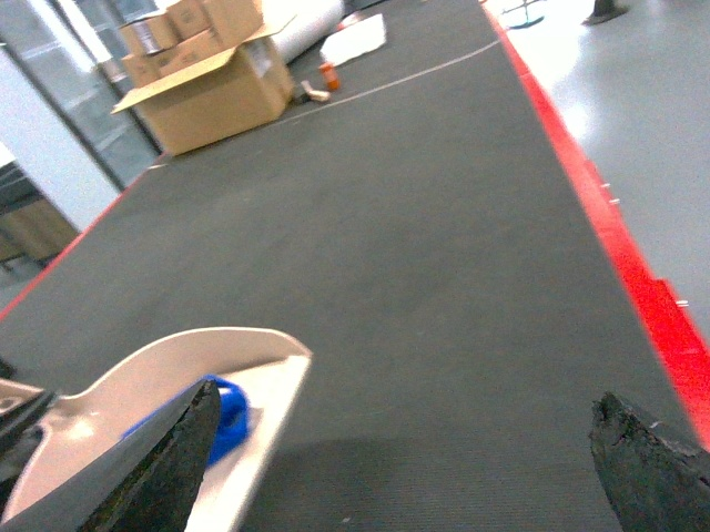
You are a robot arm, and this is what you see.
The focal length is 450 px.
Which would the camera see as farther away: the spot at pixel 124,460 or the spot at pixel 530,355?
The spot at pixel 530,355 is further.
Of the spot at pixel 47,274 and the spot at pixel 504,318, which is a longer way from the camera?
That's the spot at pixel 47,274.
how far apart the spot at pixel 530,355 and the spot at pixel 47,274
Report lengths in centimetres.
About 119.6 centimetres apart.
Checking: how far is the spot at pixel 184,346 from my camera right now (centimetres)?
Close to 38.9 centimetres.
How far is the spot at pixel 124,460 away from the spot at pixel 504,318 (centimetres)?
~47.3 centimetres
